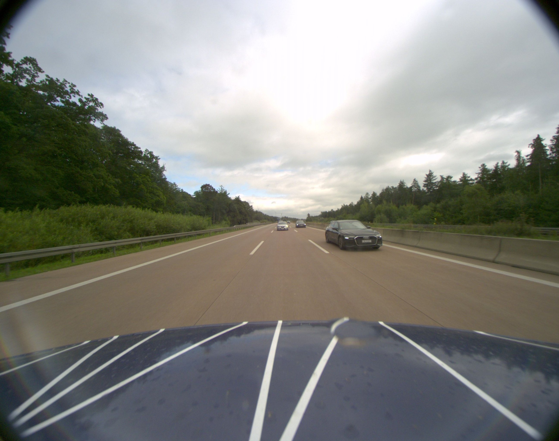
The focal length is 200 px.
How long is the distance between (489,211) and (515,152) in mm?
46764

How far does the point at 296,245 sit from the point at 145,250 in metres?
10.00

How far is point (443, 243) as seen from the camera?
821 centimetres

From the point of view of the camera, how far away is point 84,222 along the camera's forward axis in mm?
14995

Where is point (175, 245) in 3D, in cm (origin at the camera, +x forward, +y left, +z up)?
(1519, 811, -176)

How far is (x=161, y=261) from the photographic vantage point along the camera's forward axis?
896 cm

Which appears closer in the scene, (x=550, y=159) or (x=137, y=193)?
(x=137, y=193)

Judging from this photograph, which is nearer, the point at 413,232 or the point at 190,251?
the point at 413,232

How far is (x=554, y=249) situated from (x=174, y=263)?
1201cm

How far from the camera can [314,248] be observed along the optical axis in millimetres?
11138

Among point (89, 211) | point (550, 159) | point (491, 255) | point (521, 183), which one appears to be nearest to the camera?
point (491, 255)

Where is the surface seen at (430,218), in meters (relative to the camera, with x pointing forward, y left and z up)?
(53.64, -40.92, 1.08)

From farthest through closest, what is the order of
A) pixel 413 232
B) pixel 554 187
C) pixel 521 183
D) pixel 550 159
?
pixel 521 183 → pixel 550 159 → pixel 554 187 → pixel 413 232

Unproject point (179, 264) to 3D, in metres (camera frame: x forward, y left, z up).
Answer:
(7.98, 4.10, -1.72)

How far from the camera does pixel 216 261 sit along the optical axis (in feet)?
27.4

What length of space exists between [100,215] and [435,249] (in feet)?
75.7

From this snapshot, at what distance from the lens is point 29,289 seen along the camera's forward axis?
17.8ft

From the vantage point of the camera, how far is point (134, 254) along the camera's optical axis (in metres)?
11.1

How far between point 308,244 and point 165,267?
8.19m

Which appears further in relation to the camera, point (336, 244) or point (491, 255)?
point (336, 244)

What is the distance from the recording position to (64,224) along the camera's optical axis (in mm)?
14557

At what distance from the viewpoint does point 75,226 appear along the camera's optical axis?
1278cm

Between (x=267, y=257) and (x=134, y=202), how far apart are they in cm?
4357
